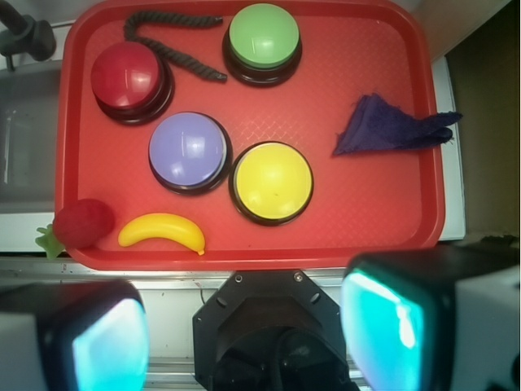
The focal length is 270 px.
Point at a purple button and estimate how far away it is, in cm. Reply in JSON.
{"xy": [188, 148], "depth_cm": 25.2}
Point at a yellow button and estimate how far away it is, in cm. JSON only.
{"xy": [273, 181], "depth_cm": 25.0}
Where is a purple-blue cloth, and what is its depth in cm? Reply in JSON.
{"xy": [390, 127], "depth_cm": 27.9}
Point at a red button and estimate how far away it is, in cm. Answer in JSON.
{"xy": [127, 72], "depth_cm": 25.2}
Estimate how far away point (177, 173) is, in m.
0.251
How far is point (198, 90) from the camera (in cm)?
28.7
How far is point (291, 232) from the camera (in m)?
0.280
